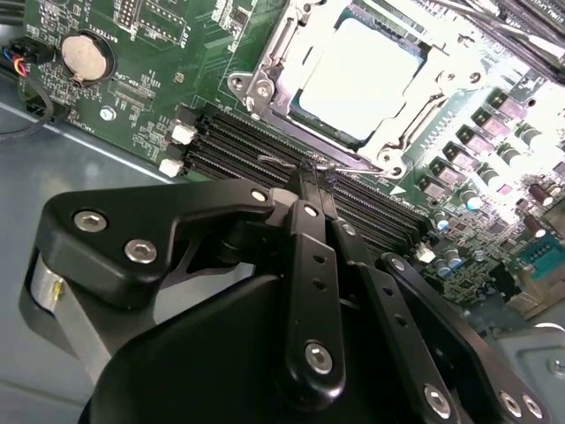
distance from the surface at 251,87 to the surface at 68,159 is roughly 3.7 inches
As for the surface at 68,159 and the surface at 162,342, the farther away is the surface at 68,159.
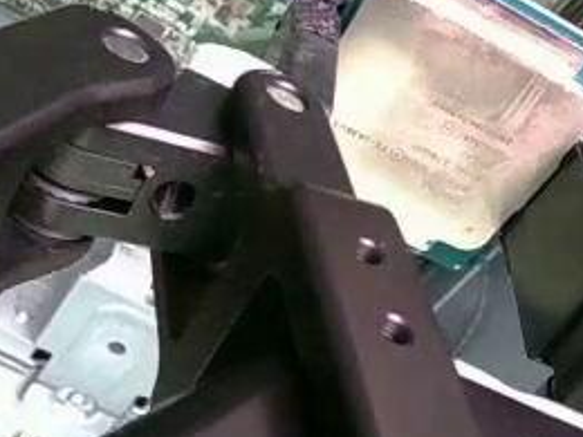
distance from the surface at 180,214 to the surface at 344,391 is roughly 1.7 inches
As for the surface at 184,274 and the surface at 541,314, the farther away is the surface at 541,314.
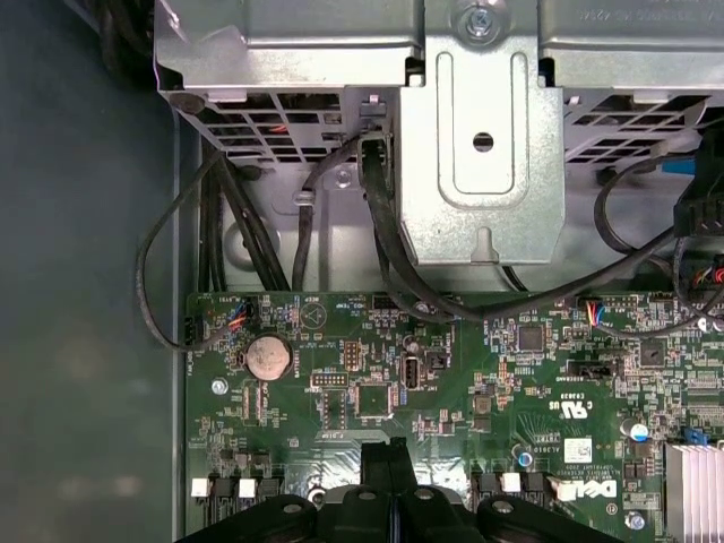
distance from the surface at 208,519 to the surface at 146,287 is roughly 4.3 inches
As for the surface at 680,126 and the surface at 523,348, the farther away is the surface at 523,348.
